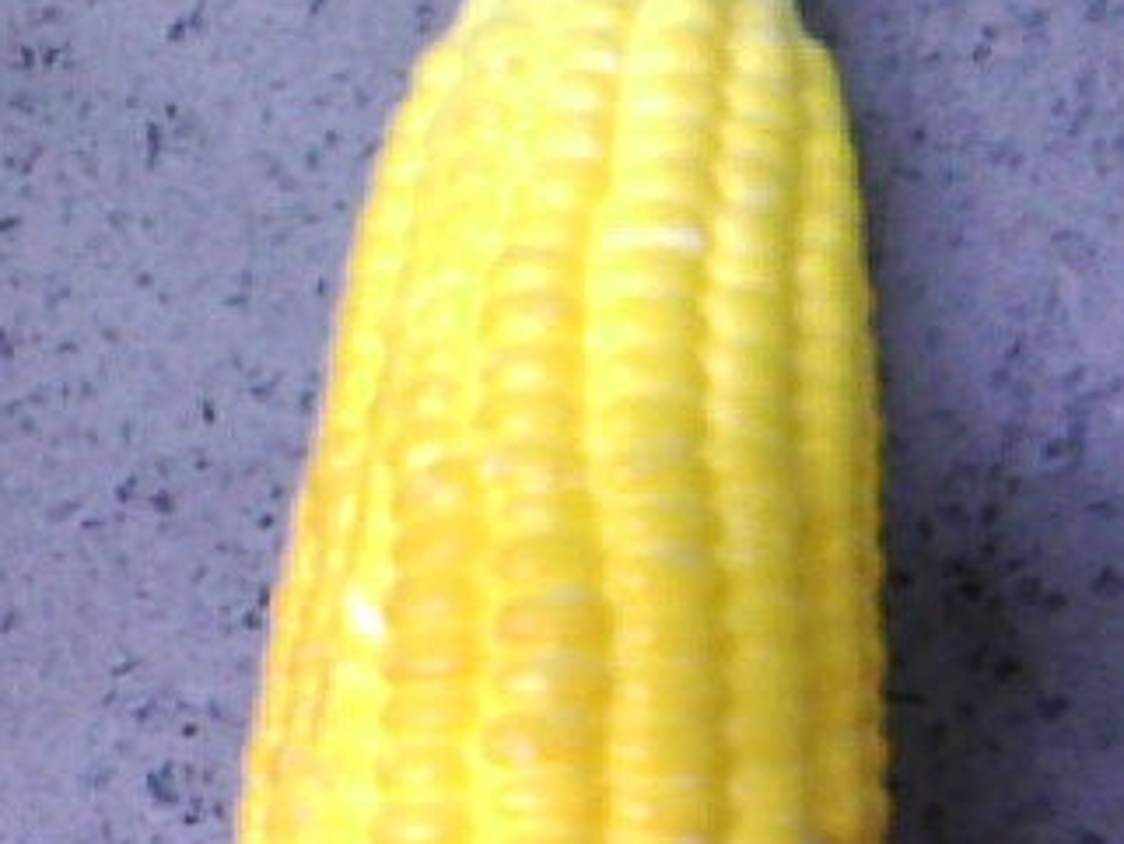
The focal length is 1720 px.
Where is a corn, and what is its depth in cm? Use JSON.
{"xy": [565, 800], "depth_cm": 10.0}
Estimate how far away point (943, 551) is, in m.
0.156
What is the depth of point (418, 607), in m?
0.107
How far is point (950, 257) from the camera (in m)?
0.163
